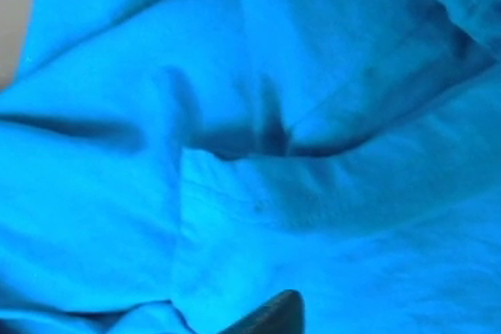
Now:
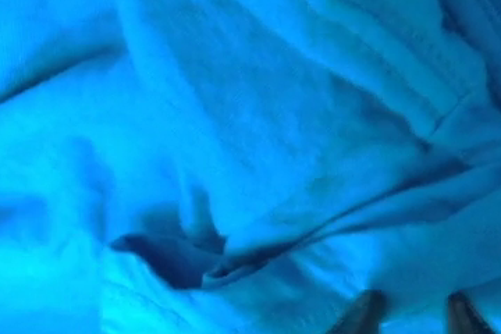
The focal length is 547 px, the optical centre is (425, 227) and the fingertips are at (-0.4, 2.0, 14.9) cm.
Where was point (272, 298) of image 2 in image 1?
[325, 186]
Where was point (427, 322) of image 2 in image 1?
[460, 223]
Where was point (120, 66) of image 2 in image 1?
out of view
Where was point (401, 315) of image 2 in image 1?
[435, 209]
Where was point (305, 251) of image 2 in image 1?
[355, 152]
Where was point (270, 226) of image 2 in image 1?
[328, 120]
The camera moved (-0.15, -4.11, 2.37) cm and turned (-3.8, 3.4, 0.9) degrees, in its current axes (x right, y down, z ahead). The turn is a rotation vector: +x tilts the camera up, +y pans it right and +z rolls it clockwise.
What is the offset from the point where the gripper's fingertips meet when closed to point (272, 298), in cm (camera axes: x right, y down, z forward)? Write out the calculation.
In image 1: (325, 186)
Lens distortion: small
With the camera's turn undone = (325, 186) rotated by (3.8, -3.4, -0.9) degrees = (289, 150)
Parallax in y = 150 - 298 = -148 px
Pixels from centre = 150 - 227 = -77 px
Depth = (focal length · move down - pixels from centre · move ahead) / parallax = (547 · (-4.11) - (-77) · 2.37) / (-148) = (-2248.17 - (-182.49)) / (-148) = -2065.68 / (-148) = 14.0 cm
Right of the camera = (x - centre x) · depth / focal length = (272 - 425) · 14.0 / 547 = -3.9 cm
Down from the camera = (y - centre y) · depth / focal length = (298 - 227) · 14.0 / 547 = 1.8 cm
From the fingertips = (right, down, depth) - fingertips = (-3.9, 1.8, 14.0) - (-0.4, 2.0, 14.9) = (-3.5, -0.2, -0.9) cm
If I closed now, would that point be between the fingertips? maybe
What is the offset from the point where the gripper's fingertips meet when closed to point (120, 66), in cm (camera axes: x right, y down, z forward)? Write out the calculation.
In image 1: out of view, so can't triangulate
Depth ≈ 13.0 cm
Right of the camera ≈ -7.4 cm
Down from the camera ≈ -3.9 cm
From the fingertips = (right, down, depth) - fingertips = (-7.4, -3.9, 13.0) - (-0.4, 2.0, 14.9) = (-7.0, -5.9, -1.9) cm
If I closed now, would that point be between the fingertips? no
